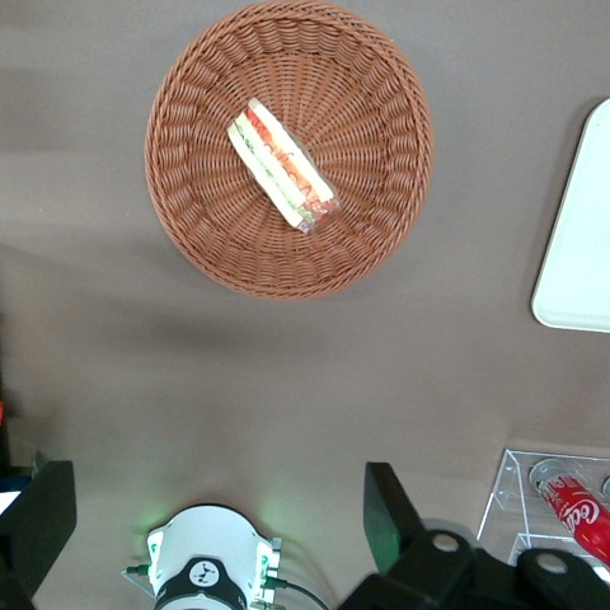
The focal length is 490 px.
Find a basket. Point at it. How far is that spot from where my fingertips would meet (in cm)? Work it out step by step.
Where the fingertips would meet: pixel (223, 469), depth: about 16.3 cm
Basket: pixel (325, 70), depth: about 51.2 cm
Forward = object depth - fingertip depth = 51.2 - 16.3 = 34.9 cm
Right of the fingertips: about 8.1 cm
Down from the fingertips: about -30.4 cm
Straight-line distance = sqrt(forward^2 + right^2 + down^2) = sqrt(34.9^2 + 8.1^2 + (-30.4)^2) = 47.0 cm
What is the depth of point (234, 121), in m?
0.534
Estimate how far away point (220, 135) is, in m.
0.539
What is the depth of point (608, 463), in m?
0.684
